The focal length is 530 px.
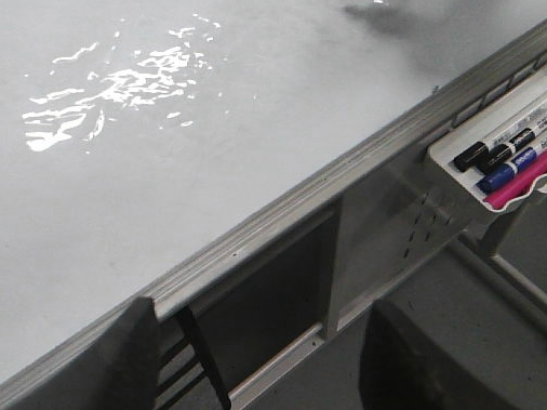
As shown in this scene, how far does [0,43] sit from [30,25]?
0.015 m

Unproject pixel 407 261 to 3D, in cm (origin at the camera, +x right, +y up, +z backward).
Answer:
(18.2, -7.6, -73.6)

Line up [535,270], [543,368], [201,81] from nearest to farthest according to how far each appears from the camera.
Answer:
[201,81] < [543,368] < [535,270]

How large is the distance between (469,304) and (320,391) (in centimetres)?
37.7

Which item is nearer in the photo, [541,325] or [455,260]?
[541,325]

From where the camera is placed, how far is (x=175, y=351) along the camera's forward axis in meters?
0.408

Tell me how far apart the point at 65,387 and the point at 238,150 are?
0.215m

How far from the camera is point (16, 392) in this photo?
249 mm

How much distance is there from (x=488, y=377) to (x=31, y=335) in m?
1.035

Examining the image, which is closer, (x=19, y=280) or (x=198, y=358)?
(x=19, y=280)

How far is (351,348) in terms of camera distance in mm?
1118

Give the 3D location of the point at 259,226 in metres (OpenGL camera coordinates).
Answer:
(-0.007, -0.012, -0.295)

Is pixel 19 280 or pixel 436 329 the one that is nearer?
pixel 19 280

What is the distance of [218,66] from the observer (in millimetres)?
271

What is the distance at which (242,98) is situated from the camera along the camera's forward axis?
28.0 centimetres

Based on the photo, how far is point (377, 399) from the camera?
0.104 m

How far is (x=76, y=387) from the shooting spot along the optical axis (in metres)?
0.077

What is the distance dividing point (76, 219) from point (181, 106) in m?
0.074

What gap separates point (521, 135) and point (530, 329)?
768mm

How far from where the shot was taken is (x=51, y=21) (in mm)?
230

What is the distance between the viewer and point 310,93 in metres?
0.299

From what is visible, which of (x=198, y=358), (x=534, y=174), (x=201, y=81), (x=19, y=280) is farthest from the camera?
(x=534, y=174)

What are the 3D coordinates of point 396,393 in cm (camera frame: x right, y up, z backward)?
(2.1, -3.2, -9.4)
